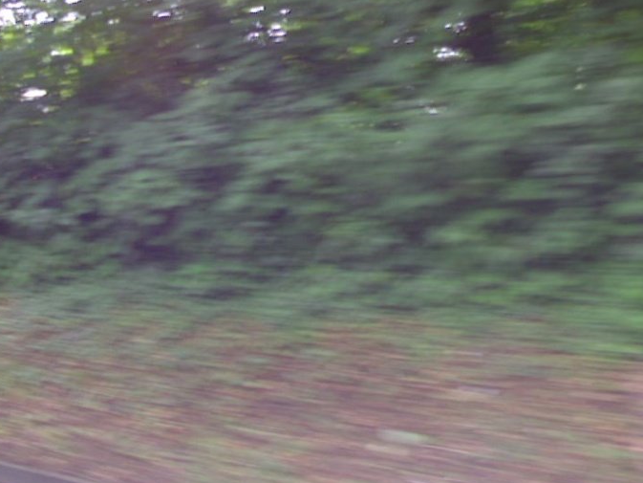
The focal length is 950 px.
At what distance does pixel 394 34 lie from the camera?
32.3 ft

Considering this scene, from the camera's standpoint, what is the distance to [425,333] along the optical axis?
21.8 ft

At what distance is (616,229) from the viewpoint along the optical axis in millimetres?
6652

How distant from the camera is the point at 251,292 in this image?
309 inches

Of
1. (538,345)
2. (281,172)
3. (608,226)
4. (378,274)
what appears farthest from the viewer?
(281,172)

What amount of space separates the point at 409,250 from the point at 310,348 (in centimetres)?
131

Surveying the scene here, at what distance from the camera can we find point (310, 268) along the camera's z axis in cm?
795

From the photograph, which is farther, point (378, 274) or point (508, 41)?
point (508, 41)

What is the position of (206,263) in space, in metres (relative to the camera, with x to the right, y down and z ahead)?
(-1.02, 0.19, 8.31)

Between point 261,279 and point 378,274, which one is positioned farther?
point 261,279

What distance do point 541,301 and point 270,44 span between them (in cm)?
619

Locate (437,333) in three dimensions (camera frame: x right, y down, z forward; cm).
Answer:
(77, 61, 662)

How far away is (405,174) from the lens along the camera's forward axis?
7.49 metres

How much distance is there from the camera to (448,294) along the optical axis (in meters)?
6.82

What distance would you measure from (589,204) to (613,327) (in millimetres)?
1020

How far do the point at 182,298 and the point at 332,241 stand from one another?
57.1 inches

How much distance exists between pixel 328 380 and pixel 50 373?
2.49 meters

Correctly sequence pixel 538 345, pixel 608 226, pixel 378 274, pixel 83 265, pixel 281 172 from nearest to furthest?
pixel 538 345 → pixel 608 226 → pixel 378 274 → pixel 281 172 → pixel 83 265

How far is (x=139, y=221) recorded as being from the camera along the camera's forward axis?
8.45m

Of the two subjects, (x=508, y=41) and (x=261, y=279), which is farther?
(x=508, y=41)

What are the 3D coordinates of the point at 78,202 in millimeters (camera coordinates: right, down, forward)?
(-2464, -384, 9456)

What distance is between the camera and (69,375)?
24.5 ft

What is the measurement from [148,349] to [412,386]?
93.7 inches
